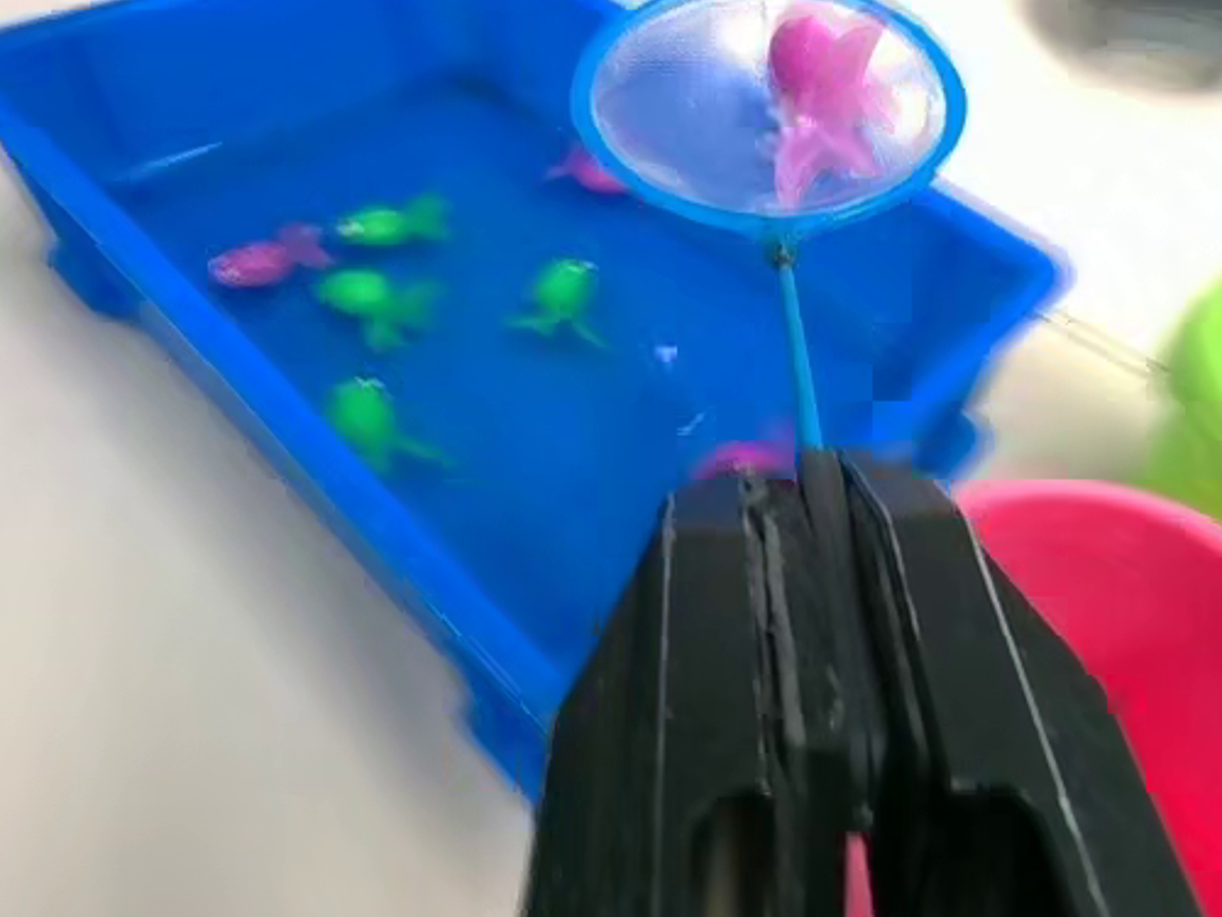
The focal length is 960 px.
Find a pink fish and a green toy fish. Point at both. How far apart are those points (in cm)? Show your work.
Pink fish: at (262, 262), depth ≈ 32.0 cm
Green toy fish: at (360, 414), depth ≈ 28.4 cm
Offset in the image plane ≈ 7.1 cm
Depth offset = 32.0 − 28.4 = 3.6 cm
Distance = √(offset in the image plane² + depth offset²) = √(7.1² + 3.6²) = 8.0 cm
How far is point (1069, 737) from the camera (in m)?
0.060
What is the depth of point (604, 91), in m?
0.190
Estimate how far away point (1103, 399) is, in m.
0.331
